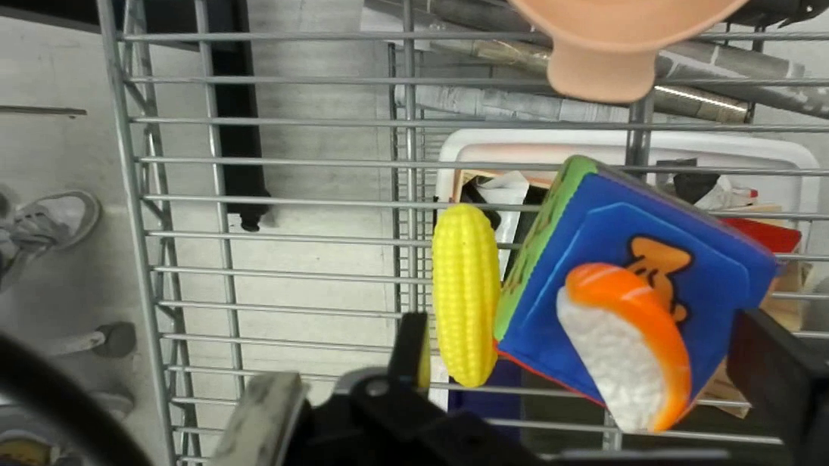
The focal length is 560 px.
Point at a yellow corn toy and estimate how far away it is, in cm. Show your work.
Location: (462, 244)
Edges: (464, 204), (468, 386)
Size in pixels = √((468 - 464)² + (386 - 204)²) = 182 px
Real size ≈ 8.8 cm
Depth = focal length × real size / size in pixels = 560 × 8.8 / 182 = 27.1 cm
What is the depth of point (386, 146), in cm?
93.4
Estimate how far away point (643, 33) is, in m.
0.199
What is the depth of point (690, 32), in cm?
19.5
